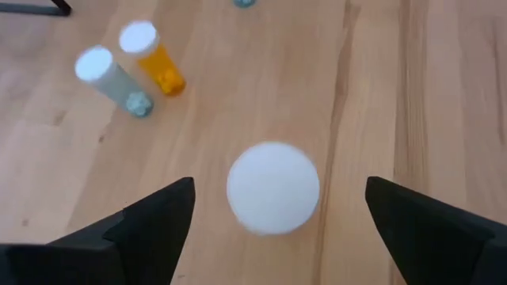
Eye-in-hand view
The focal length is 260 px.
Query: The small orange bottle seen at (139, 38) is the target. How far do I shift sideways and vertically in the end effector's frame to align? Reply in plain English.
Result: The in-plane displacement from the gripper axis to the small orange bottle seen at (139, 38) amounts to 88mm to the left and 64mm up.
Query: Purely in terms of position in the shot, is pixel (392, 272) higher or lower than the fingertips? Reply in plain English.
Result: Pixel (392, 272) is lower in the shot.
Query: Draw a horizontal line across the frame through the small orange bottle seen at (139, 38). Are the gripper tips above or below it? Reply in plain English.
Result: In the frame, the gripper tips are below the small orange bottle seen at (139, 38).
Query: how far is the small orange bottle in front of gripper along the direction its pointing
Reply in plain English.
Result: In the gripper's forward direction, the gap from the tips to the small orange bottle measures 87mm.
